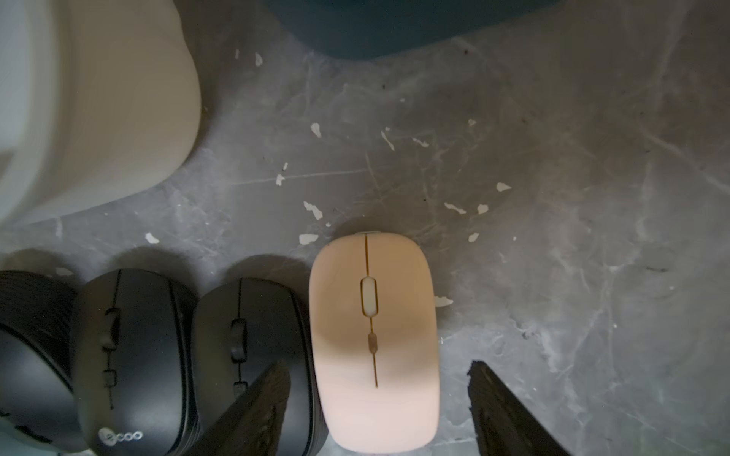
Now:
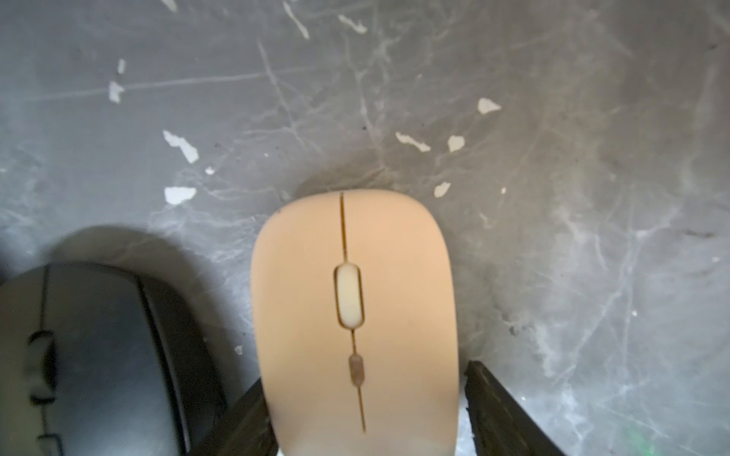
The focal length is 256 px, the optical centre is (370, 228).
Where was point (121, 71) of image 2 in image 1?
[285, 168]
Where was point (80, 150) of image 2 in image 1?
[253, 212]
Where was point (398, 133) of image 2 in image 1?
[446, 203]
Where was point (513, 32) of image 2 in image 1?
[517, 145]
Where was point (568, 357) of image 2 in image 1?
[567, 358]
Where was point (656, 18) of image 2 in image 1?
[607, 136]
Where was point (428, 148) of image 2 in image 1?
[464, 212]
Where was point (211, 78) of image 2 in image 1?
[335, 172]
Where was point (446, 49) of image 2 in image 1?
[476, 155]
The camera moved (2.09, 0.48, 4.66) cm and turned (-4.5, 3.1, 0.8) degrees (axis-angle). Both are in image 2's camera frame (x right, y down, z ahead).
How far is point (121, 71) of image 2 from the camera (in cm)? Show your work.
In image 1: (285, 168)
Lens distortion: small, but non-square pixels can throw off triangulation
Estimated depth: about 7.0 cm
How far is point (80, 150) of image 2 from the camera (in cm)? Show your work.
In image 1: (253, 212)
Lens distortion: small
With the camera's turn undone = (253, 212) rotated by (4.5, -3.1, -0.8) degrees = (234, 193)
Disparity in x = 234 - 80 = 154 px
Pixels from centre = 234 - 370 = -136 px
Depth = (focal length * move right - pixels from centre * move ahead) / disparity = (256 * 2.09 - (-136) * 4.66) / 154 = (535.04 - (-633.76)) / 154 = 1168.8 / 154 = 7.6 cm
